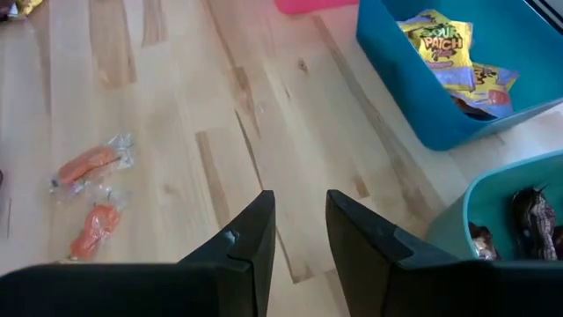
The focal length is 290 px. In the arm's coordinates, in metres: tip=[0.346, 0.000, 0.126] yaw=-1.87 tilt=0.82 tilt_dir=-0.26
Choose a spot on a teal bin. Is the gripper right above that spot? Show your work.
Teal bin: pixel (481, 207)
Where the gripper would land: (301, 255)
Gap right in the picture ≈ 0.149 m
Gap up in the picture ≈ 0.036 m
Picture right, in the arm's axes = (cos(yaw), sin(yaw)) = (cos(-1.87), sin(-1.87)) = (-0.295, -0.956)
Picture up, in the arm's axes = (-sin(yaw), cos(yaw)) = (0.956, -0.295)
Move = gap right · picture right + gap up · picture up = 0.149 · (-0.295, -0.956) + 0.036 · (0.956, -0.295) = (-0.010, -0.153) m
Target = tip + move = (0.346, 0.000) + (-0.010, -0.153) = (0.336, -0.153) m
Length of the move = √((-0.010)² + (-0.153)²) = 0.153 m
Lined up (within 0.02 m)? 0.153 ≥ 0.02, so no
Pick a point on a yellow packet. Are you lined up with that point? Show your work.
Yellow packet: pixel (487, 99)
Where the gripper would land: (301, 255)
Gap right in the picture ≈ 0.172 m
Gap up in the picture ≈ 0.131 m
Picture right, in the arm's axes = (cos(yaw), sin(yaw)) = (cos(-1.87), sin(-1.87)) = (-0.295, -0.956)
Picture up, in the arm's axes = (-sin(yaw), cos(yaw)) = (0.956, -0.295)
Move = gap right · picture right + gap up · picture up = 0.172 · (-0.295, -0.956) + 0.131 · (0.956, -0.295) = (0.074, -0.203) m
Target = tip + move = (0.346, 0.000) + (0.074, -0.203) = (0.420, -0.203) m
Length of the move = √(0.074² + (-0.203)²) = 0.216 m
Lined up (within 0.02 m)? 0.216 ≥ 0.02, so no
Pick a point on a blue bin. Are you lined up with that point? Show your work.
Blue bin: pixel (516, 40)
Where the gripper would land: (301, 255)
Gap right in the picture ≈ 0.208 m
Gap up in the picture ≈ 0.187 m
Picture right, in the arm's axes = (cos(yaw), sin(yaw)) = (cos(-1.87), sin(-1.87)) = (-0.295, -0.956)
Picture up, in the arm's axes = (-sin(yaw), cos(yaw)) = (0.956, -0.295)
Move = gap right · picture right + gap up · picture up = 0.208 · (-0.295, -0.956) + 0.187 · (0.956, -0.295) = (0.117, -0.254) m
Target = tip + move = (0.346, 0.000) + (0.117, -0.254) = (0.463, -0.254) m
Length of the move = √(0.117² + (-0.254)²) = 0.280 m
Lined up (within 0.02 m)? 0.280 ≥ 0.02, so no
